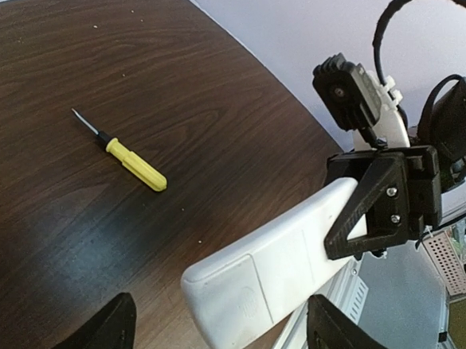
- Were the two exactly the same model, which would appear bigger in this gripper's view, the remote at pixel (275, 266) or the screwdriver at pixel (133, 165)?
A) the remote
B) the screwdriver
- A
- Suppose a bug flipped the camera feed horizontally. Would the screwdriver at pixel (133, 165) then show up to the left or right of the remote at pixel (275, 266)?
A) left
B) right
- B
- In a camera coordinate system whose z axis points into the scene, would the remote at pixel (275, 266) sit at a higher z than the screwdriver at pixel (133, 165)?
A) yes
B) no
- B
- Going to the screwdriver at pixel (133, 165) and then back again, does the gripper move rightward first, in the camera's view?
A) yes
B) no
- B
